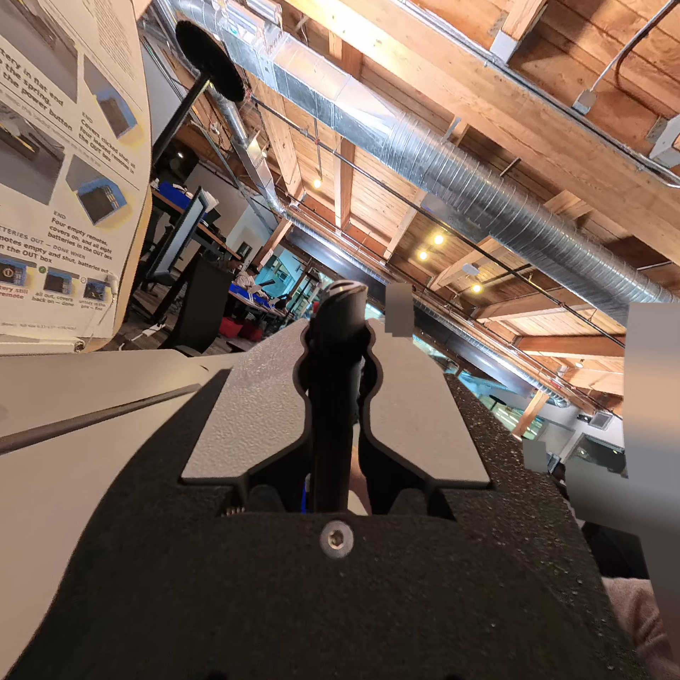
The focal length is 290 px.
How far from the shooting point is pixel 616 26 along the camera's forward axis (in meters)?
1.693

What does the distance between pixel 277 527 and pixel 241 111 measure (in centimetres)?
643.2

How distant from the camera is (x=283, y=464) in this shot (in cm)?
6.8

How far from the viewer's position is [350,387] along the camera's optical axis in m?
0.120

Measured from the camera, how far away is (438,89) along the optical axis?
2.037m

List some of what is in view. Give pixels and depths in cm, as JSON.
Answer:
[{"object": "black lamp", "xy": [206, 62], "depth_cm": 158.0}, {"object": "instruction board", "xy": [66, 165], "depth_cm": 26.1}, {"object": "black remote", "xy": [336, 368], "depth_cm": 11.5}]

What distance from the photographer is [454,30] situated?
185.9 cm

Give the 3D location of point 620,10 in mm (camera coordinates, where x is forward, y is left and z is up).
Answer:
(1630, -1603, 1884)

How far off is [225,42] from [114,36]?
3.234 metres

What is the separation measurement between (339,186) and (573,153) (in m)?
3.311

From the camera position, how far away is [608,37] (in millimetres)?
1748

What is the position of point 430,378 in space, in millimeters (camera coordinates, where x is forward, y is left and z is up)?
(93, -29, -12)

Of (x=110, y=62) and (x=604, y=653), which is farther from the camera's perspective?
(x=110, y=62)

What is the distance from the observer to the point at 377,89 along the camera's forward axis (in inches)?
119.32

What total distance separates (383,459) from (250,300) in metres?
5.048

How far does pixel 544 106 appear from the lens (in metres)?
1.913

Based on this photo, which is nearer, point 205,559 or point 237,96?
point 205,559

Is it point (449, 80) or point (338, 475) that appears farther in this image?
point (449, 80)
